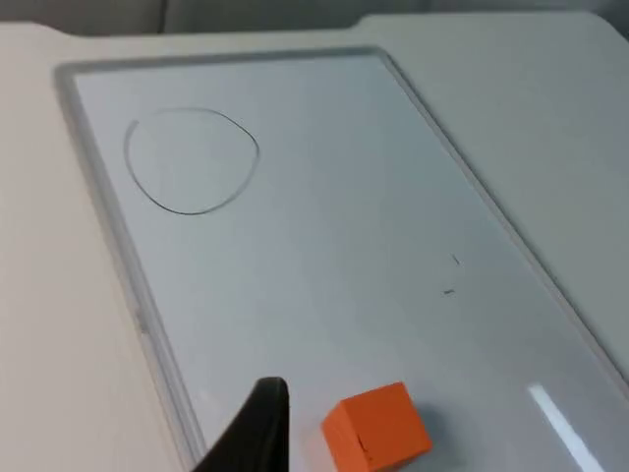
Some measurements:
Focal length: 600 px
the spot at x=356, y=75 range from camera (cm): 68.6
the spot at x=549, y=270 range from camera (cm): 59.9
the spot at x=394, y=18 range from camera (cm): 79.3
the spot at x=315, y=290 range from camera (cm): 49.8
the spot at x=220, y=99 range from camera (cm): 59.5
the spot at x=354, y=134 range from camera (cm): 62.5
